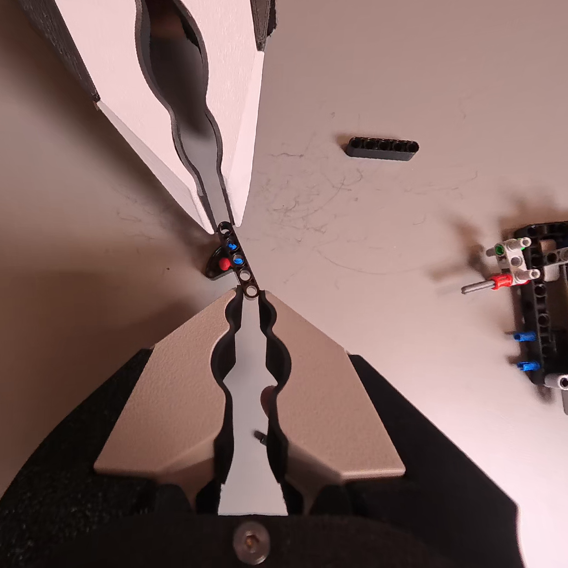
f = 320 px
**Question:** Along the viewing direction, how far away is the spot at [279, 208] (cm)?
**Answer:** About 19.2 centimetres from the camera.

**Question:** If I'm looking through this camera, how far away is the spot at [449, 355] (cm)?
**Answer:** Roughly 18.5 centimetres from the viewpoint.

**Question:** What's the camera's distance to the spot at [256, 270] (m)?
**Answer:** About 0.184 metres.

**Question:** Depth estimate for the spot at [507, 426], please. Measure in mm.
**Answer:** The camera is 180 millimetres from the spot at [507, 426].

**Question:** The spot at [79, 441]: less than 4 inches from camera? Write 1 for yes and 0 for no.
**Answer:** 1

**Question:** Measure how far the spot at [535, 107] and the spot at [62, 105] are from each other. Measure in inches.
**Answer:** 11.1 inches

